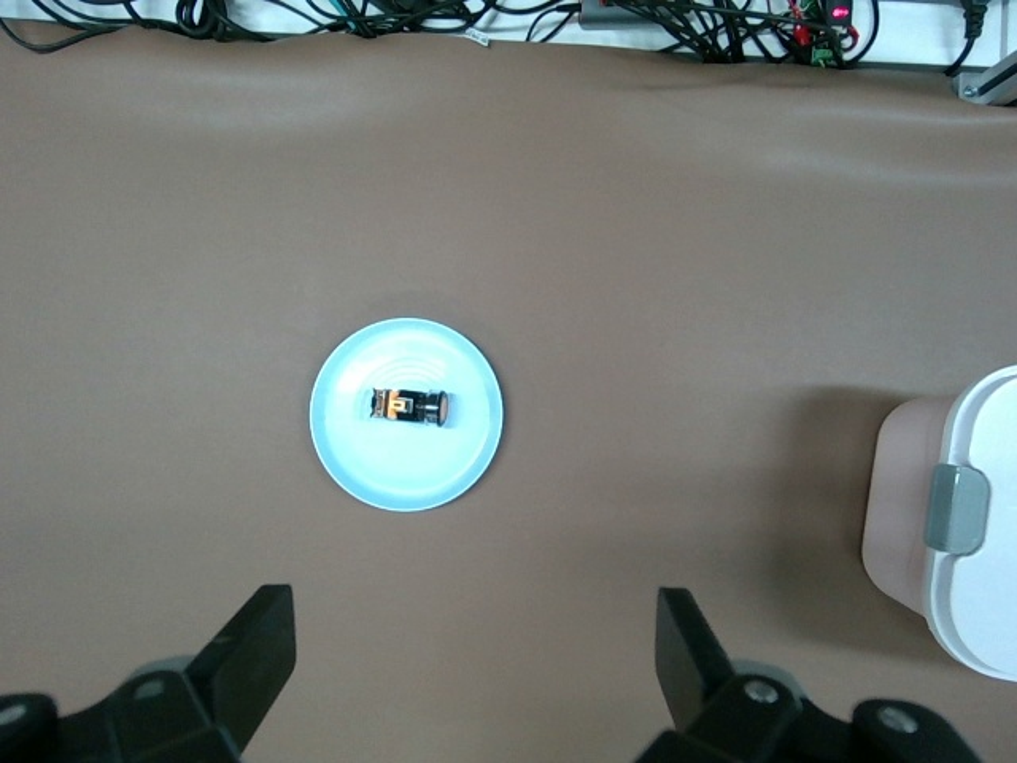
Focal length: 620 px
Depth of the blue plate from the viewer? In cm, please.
60.2

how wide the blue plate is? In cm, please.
18.7

